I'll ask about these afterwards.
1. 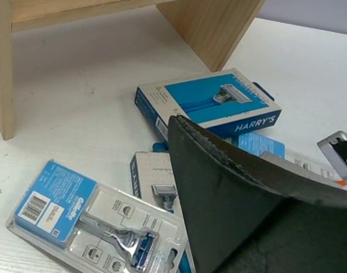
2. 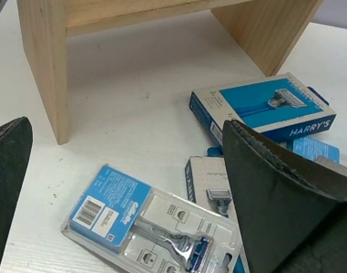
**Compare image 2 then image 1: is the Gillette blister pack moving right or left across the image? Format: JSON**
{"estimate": "left"}

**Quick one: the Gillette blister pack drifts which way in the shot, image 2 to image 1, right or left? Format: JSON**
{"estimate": "left"}

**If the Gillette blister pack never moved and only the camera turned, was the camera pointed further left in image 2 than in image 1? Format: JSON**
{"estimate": "yes"}

